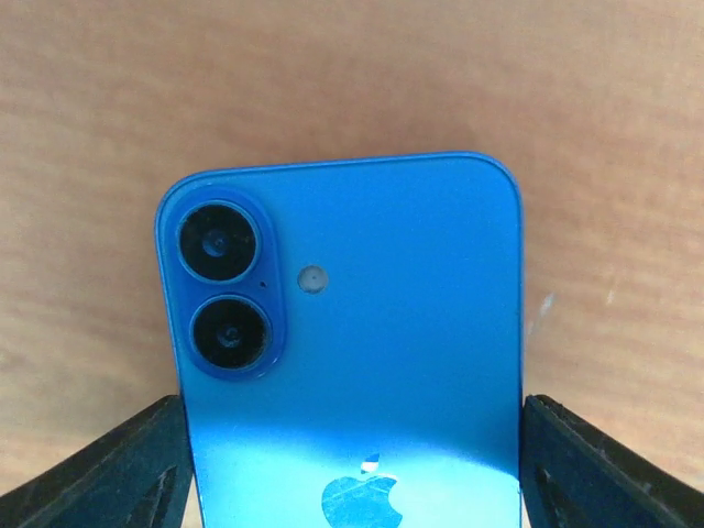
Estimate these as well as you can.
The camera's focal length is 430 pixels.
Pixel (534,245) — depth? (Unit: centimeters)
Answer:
9.6
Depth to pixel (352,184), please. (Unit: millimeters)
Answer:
78
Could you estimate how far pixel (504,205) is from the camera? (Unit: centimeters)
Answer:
7.9
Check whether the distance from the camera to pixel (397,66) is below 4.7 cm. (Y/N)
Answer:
N
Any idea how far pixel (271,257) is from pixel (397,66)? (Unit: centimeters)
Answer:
4.7
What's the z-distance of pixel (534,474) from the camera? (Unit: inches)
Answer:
3.4
